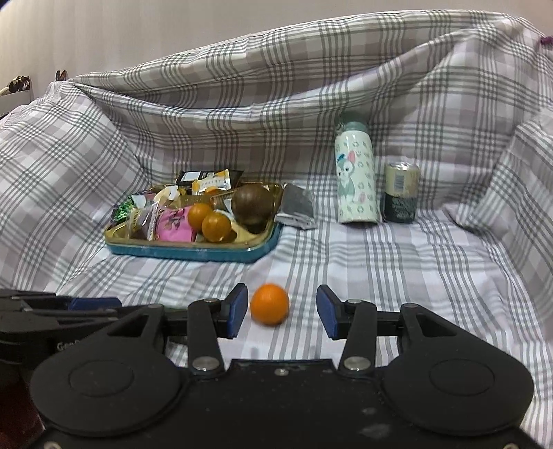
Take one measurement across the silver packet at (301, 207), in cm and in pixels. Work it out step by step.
True size ≈ 5.6 cm
Edges: (281, 202), (314, 211)
Size in the image = √((314 - 281)² + (211 - 202)²) = 34 px
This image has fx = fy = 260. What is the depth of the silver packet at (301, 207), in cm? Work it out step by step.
Depth = focal length · true size / size in the image = 260 · 5.6 / 34 = 42.8 cm
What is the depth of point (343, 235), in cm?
37.0
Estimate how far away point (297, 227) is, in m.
0.386
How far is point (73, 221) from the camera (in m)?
0.358
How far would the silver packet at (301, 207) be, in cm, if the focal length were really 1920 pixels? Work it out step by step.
Depth = focal length · true size / size in the image = 1920 · 5.6 / 34 = 316.2 cm
